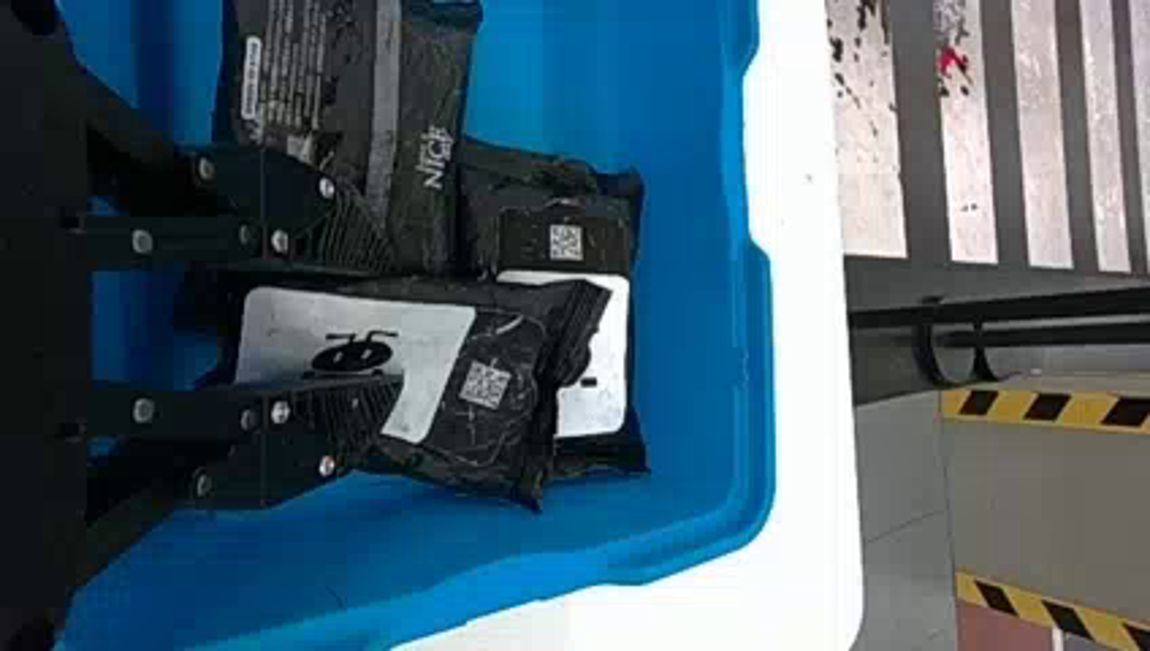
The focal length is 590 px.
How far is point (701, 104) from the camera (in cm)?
25.3
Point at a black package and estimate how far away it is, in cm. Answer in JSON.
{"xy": [481, 343], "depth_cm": 19.9}
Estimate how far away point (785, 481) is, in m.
0.356
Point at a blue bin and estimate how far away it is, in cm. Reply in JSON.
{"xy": [386, 560], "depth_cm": 16.3}
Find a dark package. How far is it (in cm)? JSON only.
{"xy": [345, 69], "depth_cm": 19.1}
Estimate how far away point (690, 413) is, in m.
0.254
